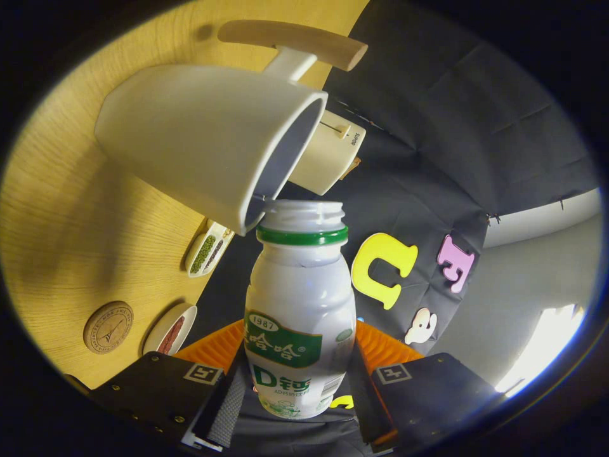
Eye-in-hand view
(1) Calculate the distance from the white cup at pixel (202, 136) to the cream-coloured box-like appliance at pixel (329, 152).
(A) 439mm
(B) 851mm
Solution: A
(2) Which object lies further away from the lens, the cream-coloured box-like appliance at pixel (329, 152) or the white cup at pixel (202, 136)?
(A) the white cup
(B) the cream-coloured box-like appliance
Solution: B
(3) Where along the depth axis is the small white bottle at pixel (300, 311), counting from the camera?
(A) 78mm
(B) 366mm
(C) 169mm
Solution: A
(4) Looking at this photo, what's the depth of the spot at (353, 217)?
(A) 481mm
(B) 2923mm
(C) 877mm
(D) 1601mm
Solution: C
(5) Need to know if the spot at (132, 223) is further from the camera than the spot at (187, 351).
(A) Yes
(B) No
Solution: A
